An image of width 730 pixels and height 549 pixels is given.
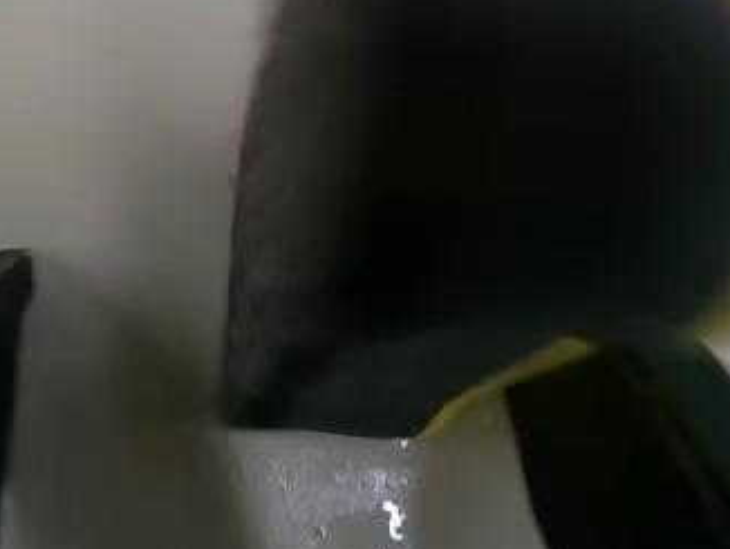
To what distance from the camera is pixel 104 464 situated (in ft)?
0.309

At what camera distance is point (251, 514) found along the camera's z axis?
0.096m

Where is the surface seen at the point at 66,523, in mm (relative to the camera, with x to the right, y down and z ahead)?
(-32, 27, 94)

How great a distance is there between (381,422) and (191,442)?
0.021m

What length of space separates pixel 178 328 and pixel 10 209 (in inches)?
0.97

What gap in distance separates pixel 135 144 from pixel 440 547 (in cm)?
5.6

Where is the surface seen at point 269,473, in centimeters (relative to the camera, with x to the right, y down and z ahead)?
(-1.0, 2.1, 9.4)

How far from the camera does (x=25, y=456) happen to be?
9.1 cm

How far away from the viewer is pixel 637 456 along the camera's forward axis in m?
0.077

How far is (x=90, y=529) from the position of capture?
0.311ft

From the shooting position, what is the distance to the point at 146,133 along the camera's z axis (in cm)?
10.1

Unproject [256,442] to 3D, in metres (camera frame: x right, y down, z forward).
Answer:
(-0.011, 0.017, 0.093)

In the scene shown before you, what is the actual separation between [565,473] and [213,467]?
3.5cm

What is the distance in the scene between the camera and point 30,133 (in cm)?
9.9

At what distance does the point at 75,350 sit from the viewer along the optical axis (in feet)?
0.308

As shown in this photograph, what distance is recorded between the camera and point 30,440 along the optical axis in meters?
0.091

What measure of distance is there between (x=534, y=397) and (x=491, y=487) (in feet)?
0.050

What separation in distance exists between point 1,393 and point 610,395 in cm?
5.4
